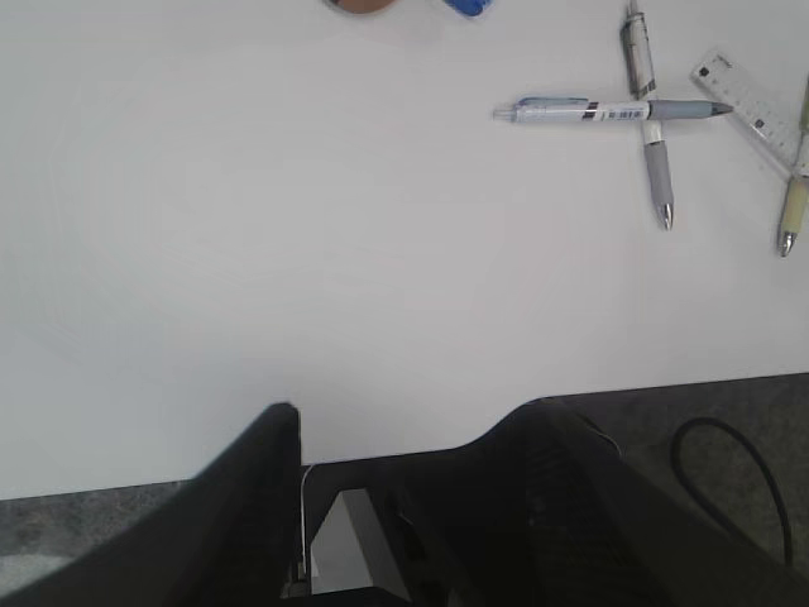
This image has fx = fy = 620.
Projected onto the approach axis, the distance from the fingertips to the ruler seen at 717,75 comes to 33.7 centimetres.
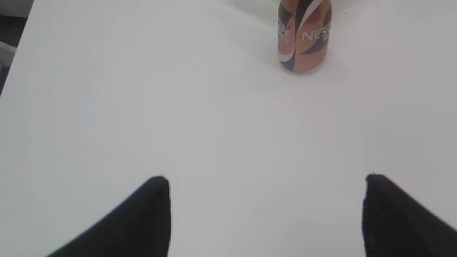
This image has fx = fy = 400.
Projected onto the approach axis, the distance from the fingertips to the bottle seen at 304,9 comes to 29.9 centimetres.
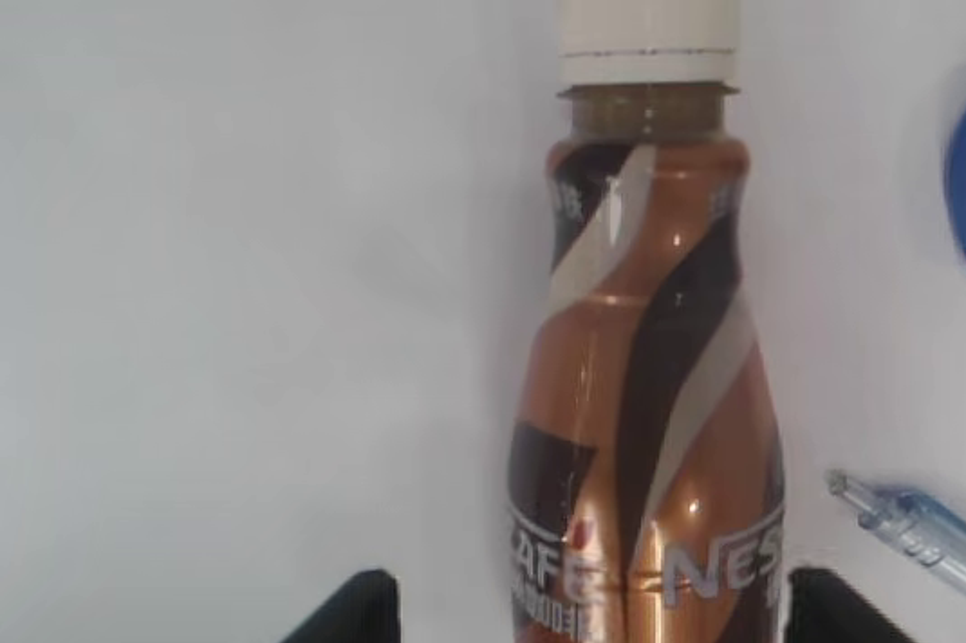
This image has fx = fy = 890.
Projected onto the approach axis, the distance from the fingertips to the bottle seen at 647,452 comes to 4.3 centimetres.
